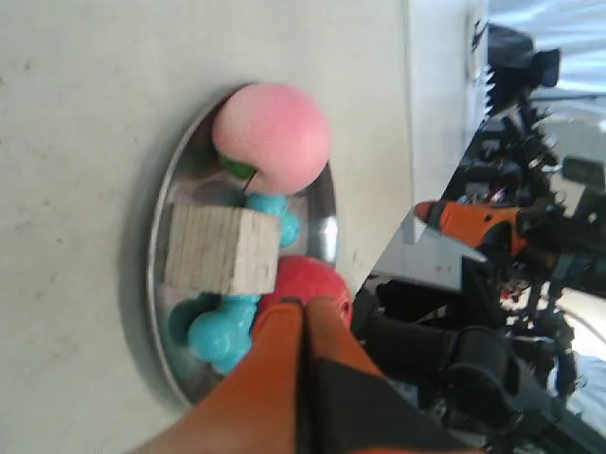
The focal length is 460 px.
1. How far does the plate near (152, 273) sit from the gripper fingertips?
Roughly 15.1 cm.
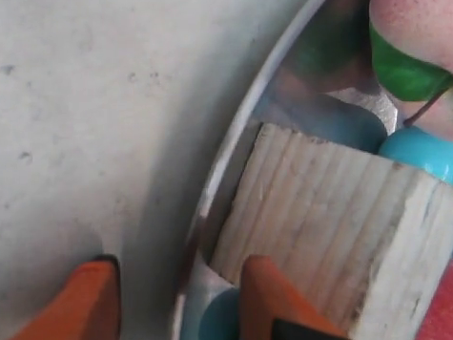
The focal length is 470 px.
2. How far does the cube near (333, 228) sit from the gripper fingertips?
Roughly 4.2 cm.
